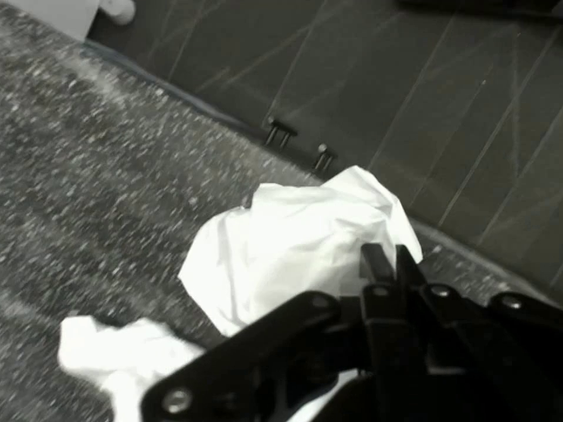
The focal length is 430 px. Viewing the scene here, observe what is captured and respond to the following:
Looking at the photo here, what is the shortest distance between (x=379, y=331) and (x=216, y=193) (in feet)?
0.727

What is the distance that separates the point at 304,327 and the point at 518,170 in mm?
1080

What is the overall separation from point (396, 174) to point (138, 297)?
2.872ft

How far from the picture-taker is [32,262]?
34.4 centimetres

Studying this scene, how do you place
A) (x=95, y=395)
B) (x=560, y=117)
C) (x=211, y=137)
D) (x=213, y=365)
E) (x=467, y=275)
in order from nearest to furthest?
(x=213, y=365) → (x=467, y=275) → (x=211, y=137) → (x=95, y=395) → (x=560, y=117)

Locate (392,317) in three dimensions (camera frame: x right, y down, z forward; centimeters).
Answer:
(2.7, 2.6, 10.2)

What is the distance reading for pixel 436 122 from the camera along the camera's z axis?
3.466ft

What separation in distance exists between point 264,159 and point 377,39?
0.924 metres

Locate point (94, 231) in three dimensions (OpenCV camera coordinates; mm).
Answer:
(-138, 15, 329)

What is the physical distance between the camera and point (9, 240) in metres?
0.347

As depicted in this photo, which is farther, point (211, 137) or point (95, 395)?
point (95, 395)

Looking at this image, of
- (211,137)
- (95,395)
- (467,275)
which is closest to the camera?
(467,275)

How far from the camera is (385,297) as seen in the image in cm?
11.4

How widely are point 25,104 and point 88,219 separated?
3.91 inches

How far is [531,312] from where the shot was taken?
0.109 metres

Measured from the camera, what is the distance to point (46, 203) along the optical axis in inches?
13.27

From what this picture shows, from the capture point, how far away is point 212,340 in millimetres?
310

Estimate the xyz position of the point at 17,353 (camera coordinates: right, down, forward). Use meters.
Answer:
(-0.207, 0.112, 0.352)

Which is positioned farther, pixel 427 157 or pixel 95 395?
pixel 427 157

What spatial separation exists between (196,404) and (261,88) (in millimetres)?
1148

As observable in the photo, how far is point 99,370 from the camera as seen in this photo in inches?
11.50

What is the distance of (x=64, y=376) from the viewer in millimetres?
342

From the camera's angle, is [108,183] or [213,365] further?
[108,183]
